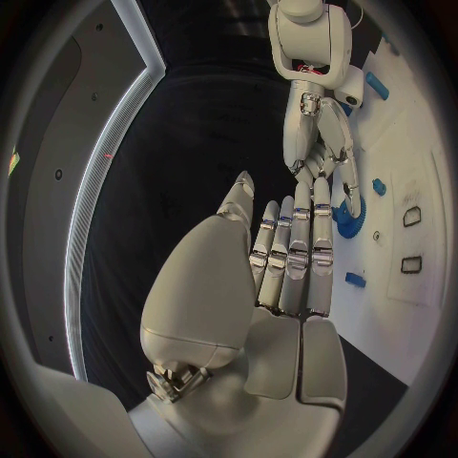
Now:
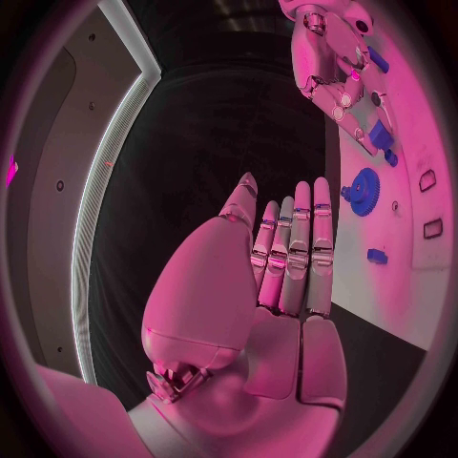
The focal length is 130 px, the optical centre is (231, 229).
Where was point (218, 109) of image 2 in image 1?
[219, 112]
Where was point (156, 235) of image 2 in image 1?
[152, 231]
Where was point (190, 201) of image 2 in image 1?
[186, 201]
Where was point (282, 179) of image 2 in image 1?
[277, 188]
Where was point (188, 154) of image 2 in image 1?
[187, 154]
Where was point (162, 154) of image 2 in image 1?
[162, 151]
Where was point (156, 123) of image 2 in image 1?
[158, 119]
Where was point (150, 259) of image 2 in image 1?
[144, 254]
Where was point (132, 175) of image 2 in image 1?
[130, 169]
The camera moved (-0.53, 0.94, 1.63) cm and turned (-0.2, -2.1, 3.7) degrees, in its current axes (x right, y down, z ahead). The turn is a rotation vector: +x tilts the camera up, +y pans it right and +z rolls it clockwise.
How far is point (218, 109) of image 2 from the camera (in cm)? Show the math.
In image 1: (219, 112)
Lens distortion: too large to triangulate
Estimated depth: about 65.2 cm
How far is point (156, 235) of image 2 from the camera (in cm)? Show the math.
In image 1: (152, 231)
Lens distortion: too large to triangulate
Estimated depth: about 62.6 cm
